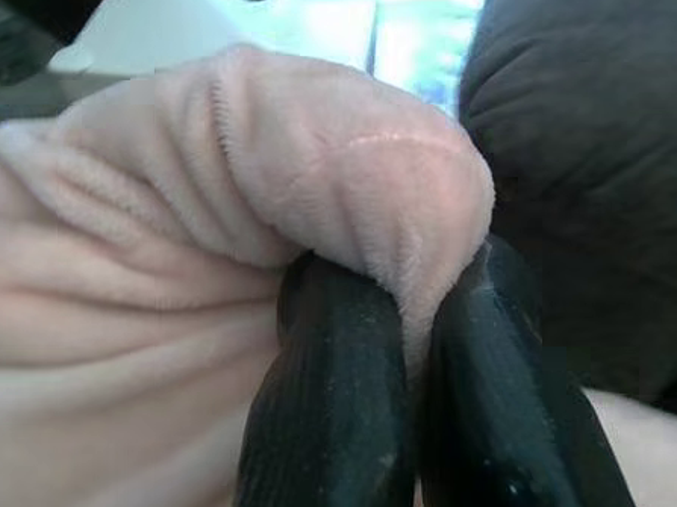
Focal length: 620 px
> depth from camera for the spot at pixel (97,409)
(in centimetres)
10.4
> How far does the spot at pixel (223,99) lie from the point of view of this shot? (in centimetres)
8.7
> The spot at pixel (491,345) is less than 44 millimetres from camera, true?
No.
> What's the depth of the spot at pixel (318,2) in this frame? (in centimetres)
75.4
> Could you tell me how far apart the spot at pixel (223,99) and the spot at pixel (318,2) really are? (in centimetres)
73.0
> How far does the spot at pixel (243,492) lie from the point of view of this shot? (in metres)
0.060
